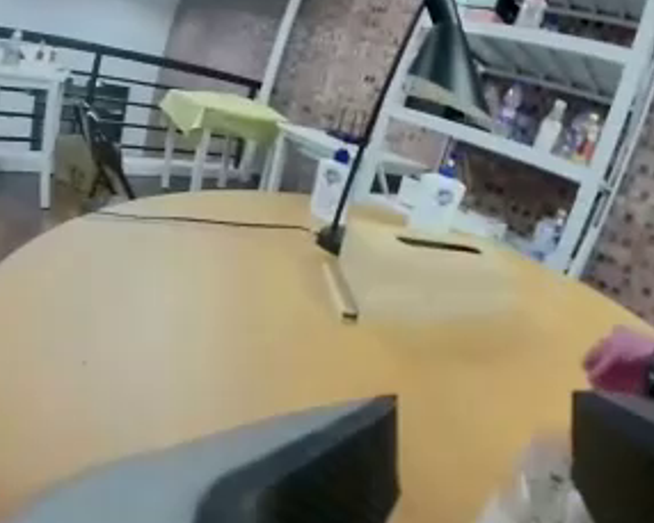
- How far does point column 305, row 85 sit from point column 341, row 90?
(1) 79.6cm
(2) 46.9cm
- 2
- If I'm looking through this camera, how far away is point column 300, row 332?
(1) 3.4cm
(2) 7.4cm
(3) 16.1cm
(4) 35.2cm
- 4
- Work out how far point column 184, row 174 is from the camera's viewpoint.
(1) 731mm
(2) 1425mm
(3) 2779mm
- 3
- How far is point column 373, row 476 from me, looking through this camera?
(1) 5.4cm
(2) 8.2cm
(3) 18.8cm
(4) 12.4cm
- 2
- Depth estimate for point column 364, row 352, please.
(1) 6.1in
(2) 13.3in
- 2
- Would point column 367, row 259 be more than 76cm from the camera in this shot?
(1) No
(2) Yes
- 1
